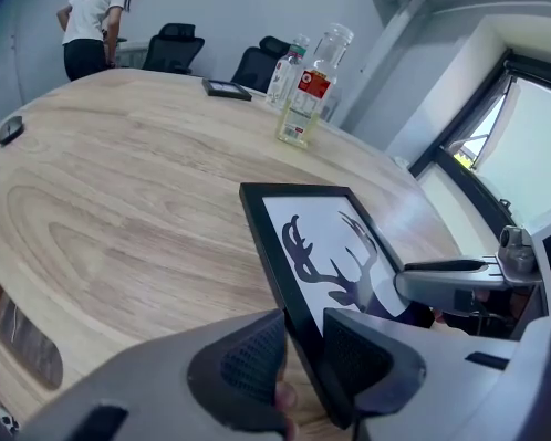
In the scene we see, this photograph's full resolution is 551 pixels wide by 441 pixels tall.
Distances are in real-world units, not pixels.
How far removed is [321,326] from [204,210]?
13.4 centimetres

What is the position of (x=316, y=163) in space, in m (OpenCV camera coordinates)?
(0.068, -0.099, 0.268)

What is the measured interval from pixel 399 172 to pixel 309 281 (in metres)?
0.58

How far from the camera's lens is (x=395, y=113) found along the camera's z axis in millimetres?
826

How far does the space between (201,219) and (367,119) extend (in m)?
1.64

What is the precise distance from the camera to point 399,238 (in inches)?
8.31

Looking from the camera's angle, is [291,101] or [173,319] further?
[291,101]

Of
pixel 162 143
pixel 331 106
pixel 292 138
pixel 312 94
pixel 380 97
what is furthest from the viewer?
pixel 331 106

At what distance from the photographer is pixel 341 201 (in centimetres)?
19.4

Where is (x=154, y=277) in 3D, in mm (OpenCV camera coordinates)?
(-81, 36, 96)

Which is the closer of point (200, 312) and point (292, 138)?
point (200, 312)

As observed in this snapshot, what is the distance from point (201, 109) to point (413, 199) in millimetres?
531

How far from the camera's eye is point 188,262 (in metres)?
0.11

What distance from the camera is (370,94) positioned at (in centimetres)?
121.0

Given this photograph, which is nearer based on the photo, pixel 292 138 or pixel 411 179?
pixel 292 138

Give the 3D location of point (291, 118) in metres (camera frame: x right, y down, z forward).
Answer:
(0.022, -0.164, 0.245)

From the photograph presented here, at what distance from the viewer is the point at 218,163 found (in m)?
0.19

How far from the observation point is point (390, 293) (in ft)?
0.42

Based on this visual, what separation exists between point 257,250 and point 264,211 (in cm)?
3.5

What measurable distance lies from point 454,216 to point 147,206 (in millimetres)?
1146

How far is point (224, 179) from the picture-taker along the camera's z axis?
173 mm

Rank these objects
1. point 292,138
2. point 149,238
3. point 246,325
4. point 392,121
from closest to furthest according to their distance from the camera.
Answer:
point 246,325, point 149,238, point 292,138, point 392,121

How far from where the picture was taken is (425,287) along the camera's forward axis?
10.2cm
